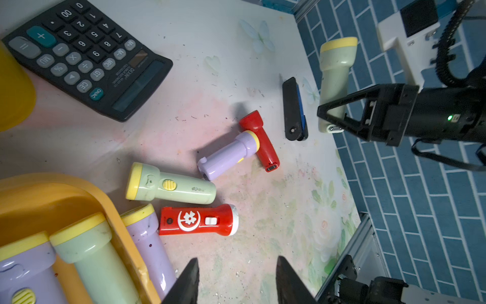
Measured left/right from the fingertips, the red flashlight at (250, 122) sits 25 mm right.
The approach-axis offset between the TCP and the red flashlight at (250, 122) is 267 mm.
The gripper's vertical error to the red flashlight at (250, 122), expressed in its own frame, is 2 mm up.
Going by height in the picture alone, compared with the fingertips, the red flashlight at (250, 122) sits higher.
